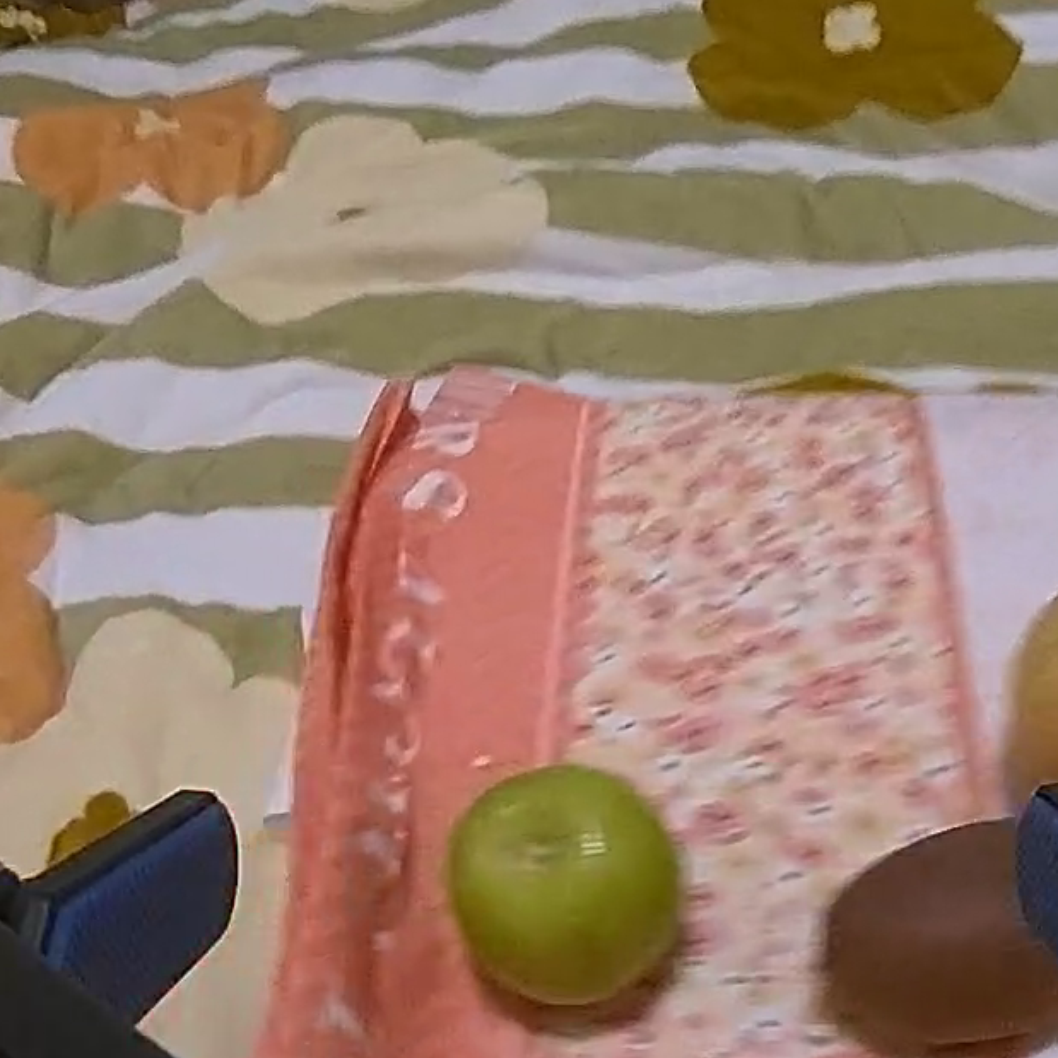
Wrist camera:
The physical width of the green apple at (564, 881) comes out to five centimetres.
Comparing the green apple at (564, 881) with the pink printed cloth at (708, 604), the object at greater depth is the pink printed cloth.
